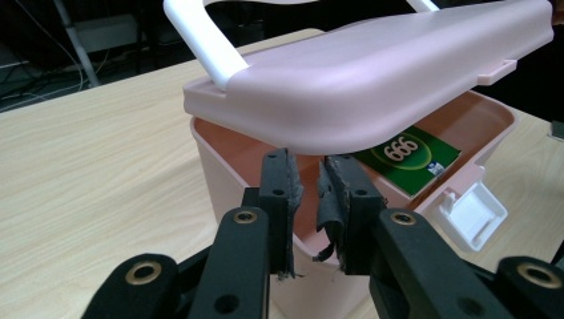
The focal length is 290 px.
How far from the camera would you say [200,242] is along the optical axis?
277 millimetres

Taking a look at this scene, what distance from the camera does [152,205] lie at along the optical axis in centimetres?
30.8

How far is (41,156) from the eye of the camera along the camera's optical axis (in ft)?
1.181

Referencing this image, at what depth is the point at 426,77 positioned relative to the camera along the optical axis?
0.124 m

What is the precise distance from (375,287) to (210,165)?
5.91 inches

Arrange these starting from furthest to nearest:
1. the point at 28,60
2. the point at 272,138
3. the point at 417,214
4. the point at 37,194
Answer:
the point at 28,60
the point at 37,194
the point at 272,138
the point at 417,214

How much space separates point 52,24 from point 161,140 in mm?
1779

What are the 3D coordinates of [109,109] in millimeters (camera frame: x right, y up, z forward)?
(-263, 77, 438)

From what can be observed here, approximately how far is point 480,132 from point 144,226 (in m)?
0.327

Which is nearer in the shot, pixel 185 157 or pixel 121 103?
pixel 185 157

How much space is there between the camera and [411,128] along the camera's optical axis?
28.3 cm

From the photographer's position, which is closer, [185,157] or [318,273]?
[318,273]

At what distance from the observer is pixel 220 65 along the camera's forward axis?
0.161m

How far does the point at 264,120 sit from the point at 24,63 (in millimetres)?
2289

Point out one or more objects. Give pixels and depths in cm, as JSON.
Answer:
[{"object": "lid", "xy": [371, 80], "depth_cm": 9.9}, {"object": "card", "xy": [406, 153], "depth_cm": 25.6}]

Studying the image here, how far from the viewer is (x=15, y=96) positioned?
1.607 m

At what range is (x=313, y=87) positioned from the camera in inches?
3.86

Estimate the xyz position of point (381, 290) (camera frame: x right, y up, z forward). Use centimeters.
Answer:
(2.5, -3.3, 7.2)
